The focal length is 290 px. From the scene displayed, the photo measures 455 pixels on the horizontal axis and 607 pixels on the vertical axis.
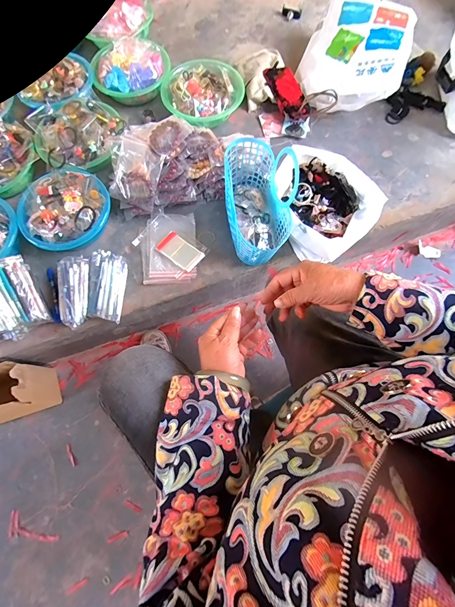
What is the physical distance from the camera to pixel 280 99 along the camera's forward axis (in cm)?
88.1

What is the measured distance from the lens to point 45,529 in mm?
750

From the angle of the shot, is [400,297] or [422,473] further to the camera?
[400,297]

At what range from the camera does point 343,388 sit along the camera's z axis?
28.4cm

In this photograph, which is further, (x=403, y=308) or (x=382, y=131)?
(x=382, y=131)

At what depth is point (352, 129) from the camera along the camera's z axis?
0.881 meters

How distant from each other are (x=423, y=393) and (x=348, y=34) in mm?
1092

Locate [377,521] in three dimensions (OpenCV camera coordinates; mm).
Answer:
(72, 104, 137)

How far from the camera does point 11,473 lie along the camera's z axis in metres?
0.781

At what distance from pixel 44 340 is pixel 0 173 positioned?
0.454m

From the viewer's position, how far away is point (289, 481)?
22.1 centimetres

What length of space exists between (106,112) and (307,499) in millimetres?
990

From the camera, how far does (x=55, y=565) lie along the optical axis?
2.391 ft

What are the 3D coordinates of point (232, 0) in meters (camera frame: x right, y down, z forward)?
(0.021, -1.149, 1.089)

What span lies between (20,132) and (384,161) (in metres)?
1.044

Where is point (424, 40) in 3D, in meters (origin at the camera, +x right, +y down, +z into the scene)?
(0.697, -0.932, 1.020)

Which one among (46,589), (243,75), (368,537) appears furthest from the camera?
(243,75)

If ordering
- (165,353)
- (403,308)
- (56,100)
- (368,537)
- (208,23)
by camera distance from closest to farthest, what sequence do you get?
1. (368,537)
2. (403,308)
3. (165,353)
4. (56,100)
5. (208,23)

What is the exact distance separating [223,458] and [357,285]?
0.832 ft

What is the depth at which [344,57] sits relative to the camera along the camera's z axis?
2.821 feet

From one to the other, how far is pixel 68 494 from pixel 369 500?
2.925 ft

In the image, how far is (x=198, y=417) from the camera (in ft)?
1.090

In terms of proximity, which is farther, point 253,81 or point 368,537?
point 253,81
